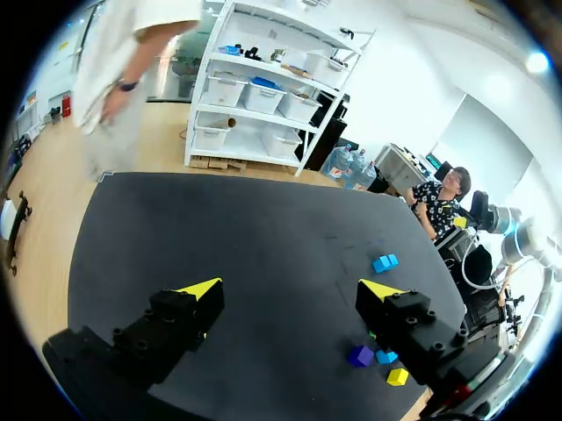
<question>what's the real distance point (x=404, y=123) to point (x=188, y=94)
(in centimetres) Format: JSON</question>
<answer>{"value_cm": 331}</answer>
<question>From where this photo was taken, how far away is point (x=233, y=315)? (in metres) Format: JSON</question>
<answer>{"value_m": 0.23}</answer>
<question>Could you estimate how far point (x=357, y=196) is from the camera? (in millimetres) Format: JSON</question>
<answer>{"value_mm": 614}</answer>
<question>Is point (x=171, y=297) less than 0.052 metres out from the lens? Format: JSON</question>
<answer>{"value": false}</answer>
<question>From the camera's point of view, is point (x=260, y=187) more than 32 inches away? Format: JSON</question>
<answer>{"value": false}</answer>
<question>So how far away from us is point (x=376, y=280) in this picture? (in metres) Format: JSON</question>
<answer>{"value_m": 0.39}</answer>
